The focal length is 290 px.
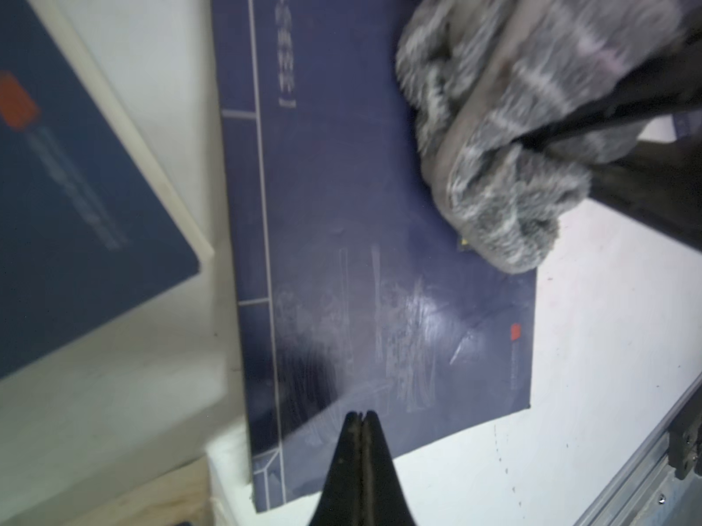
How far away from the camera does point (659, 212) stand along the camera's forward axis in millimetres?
94

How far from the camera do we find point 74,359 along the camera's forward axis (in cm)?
8.8

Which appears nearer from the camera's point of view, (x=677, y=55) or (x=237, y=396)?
(x=677, y=55)

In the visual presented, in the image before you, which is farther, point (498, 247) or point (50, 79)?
point (498, 247)

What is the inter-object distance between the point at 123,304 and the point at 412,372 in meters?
0.11

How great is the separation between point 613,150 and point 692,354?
347 millimetres

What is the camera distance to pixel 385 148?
0.11 metres

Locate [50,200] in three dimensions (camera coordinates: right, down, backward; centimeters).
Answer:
(-7.2, -1.4, -7.4)

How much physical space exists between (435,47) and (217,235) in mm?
94

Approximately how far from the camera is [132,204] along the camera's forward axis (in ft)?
0.27

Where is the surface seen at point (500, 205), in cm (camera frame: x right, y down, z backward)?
(5.3, -1.9, -10.1)

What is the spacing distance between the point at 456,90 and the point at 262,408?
0.12 metres

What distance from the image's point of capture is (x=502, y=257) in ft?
0.37

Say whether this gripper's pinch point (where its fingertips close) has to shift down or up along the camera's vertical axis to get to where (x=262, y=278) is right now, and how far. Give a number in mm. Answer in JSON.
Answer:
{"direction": "up", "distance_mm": 45}

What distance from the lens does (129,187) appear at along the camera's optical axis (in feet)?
0.27

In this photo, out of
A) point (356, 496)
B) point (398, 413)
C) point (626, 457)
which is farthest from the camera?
point (626, 457)

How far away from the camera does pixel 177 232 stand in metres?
0.09

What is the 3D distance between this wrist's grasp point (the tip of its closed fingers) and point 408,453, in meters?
0.07

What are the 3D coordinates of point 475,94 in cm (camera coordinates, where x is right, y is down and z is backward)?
(3.9, -4.9, -9.0)

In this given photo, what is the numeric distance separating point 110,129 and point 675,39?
14.5 centimetres

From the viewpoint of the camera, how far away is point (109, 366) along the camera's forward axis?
0.303 feet

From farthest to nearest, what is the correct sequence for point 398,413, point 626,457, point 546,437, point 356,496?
point 626,457, point 546,437, point 398,413, point 356,496

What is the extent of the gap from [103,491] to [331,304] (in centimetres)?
9.0

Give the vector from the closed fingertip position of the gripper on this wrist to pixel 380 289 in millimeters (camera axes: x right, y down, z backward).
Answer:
(7, -40, -20)

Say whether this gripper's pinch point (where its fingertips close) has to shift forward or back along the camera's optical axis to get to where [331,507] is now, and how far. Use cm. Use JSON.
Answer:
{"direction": "back", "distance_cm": 3.5}

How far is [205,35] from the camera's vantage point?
3.32 inches

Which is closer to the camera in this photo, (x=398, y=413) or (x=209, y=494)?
(x=209, y=494)
